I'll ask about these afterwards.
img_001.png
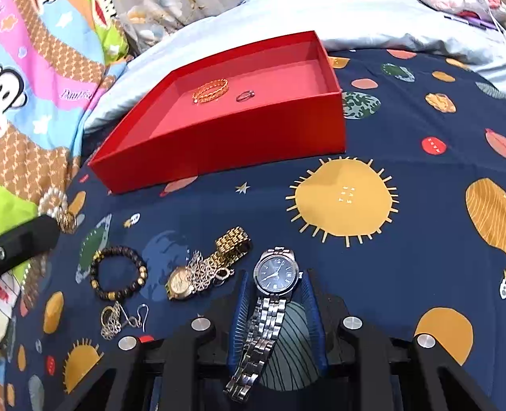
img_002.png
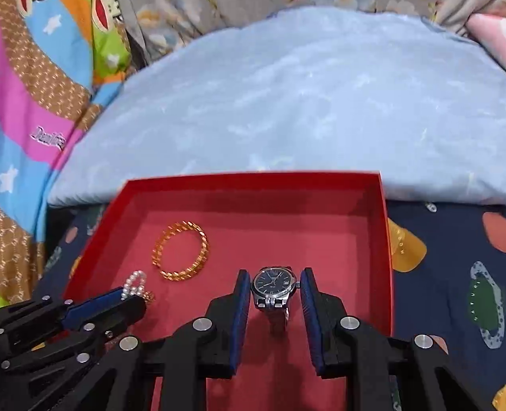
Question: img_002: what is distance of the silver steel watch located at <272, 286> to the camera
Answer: In camera coordinates, the silver steel watch located at <272, 286> has a depth of 11.1 centimetres.

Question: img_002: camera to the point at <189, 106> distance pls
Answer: The point at <189, 106> is at a depth of 35.2 centimetres.

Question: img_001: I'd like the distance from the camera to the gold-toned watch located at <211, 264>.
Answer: In camera coordinates, the gold-toned watch located at <211, 264> has a depth of 14.4 centimetres.

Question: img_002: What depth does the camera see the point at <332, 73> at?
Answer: Measured from the camera, the point at <332, 73> is 33.2 centimetres away.

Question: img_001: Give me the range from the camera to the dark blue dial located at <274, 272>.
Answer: The depth of the dark blue dial located at <274, 272> is 12.1 centimetres.

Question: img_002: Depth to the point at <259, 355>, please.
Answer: Relative to the camera, the point at <259, 355> sits at a depth of 14.2 centimetres.

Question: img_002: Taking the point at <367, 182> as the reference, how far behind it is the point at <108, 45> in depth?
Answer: With the point at <367, 182> set to zero depth, the point at <108, 45> sits at 43.8 centimetres.

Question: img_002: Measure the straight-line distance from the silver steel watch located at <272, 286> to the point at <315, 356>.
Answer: The vector from the silver steel watch located at <272, 286> to the point at <315, 356> has a length of 4.6 centimetres.

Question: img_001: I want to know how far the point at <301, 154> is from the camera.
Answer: From where the picture was taken, the point at <301, 154> is about 17.8 centimetres away.

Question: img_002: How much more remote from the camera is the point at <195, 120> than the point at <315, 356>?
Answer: Relative to the point at <315, 356>, the point at <195, 120> is further back by 24.6 centimetres.

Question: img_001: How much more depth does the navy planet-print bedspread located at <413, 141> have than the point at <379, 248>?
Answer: The depth offset of the navy planet-print bedspread located at <413, 141> relative to the point at <379, 248> is 3.7 centimetres.

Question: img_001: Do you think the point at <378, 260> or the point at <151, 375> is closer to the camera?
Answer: From the camera's viewpoint, the closer of the point at <378, 260> and the point at <151, 375> is the point at <151, 375>.

